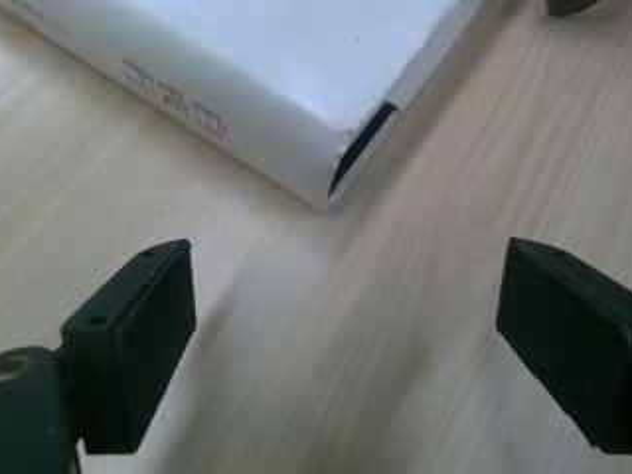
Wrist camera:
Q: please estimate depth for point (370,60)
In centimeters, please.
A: 11.0 cm
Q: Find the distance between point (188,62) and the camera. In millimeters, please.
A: 110 mm
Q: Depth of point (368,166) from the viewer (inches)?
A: 5.7 in
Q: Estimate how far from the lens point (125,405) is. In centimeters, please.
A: 6.4 cm
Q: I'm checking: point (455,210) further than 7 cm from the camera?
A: yes
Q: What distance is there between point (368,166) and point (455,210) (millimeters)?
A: 32 mm
